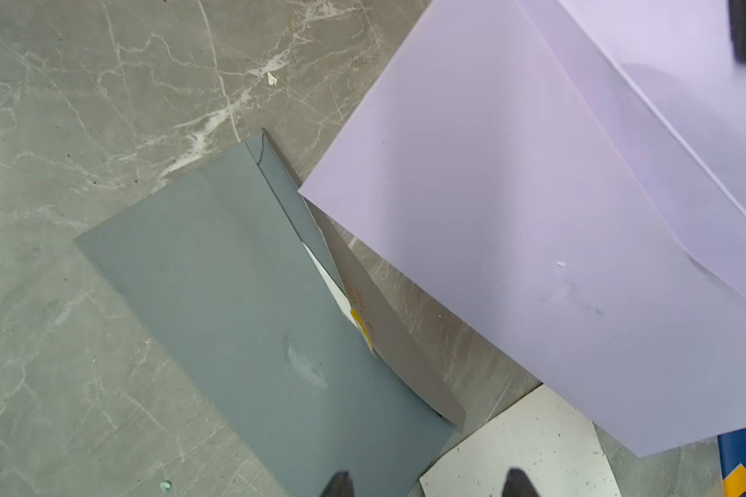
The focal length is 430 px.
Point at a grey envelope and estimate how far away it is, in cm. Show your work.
Position in the image: (239, 285)
Endpoints: (167, 185), (416, 482)
Size in pixels = sqrt((416 - 167)^2 + (482 - 185)^2) = 388 px
Real size: about 22.2 cm
Depth = focal length * real size / size in pixels = 430 * 22.2 / 388 = 24.6 cm
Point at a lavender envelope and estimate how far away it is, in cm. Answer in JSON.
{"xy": [626, 171], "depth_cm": 13.6}
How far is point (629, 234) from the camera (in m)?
0.15
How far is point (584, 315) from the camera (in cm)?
17.3
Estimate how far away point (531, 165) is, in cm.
14.3
